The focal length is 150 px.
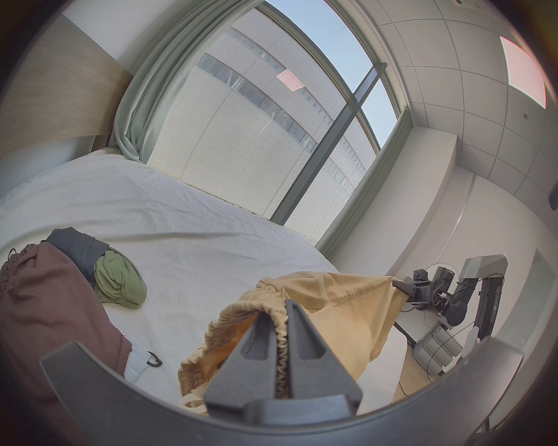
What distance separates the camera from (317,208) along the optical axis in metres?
1.74

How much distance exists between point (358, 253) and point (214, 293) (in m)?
2.02

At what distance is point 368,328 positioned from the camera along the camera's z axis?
195 mm

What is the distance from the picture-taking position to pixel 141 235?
0.35 metres

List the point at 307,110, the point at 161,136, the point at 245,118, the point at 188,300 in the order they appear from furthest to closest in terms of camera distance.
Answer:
the point at 307,110 > the point at 245,118 > the point at 161,136 > the point at 188,300

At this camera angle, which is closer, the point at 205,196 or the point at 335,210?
the point at 205,196

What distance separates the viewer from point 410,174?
1.62m

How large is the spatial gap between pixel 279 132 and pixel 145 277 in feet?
4.53

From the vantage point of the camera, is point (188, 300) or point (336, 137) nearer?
point (188, 300)

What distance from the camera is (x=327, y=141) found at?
140.7 cm

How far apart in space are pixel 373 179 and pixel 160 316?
2266 millimetres

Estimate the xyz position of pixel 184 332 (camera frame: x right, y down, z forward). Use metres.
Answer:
(-0.187, 0.219, 0.227)

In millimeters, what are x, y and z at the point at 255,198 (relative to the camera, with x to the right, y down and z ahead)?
(-216, -242, 1445)

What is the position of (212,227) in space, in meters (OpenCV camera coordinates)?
(-0.309, 0.020, 0.676)

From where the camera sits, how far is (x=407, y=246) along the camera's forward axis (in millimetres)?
1510

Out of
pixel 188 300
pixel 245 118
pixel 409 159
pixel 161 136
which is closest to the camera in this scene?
pixel 188 300

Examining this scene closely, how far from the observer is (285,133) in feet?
4.12

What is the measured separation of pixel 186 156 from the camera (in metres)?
0.97

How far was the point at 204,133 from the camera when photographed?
0.95 metres

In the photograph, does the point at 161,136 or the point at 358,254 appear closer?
the point at 161,136

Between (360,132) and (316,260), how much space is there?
1604 mm

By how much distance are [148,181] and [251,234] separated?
2.143 ft

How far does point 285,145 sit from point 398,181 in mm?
1698
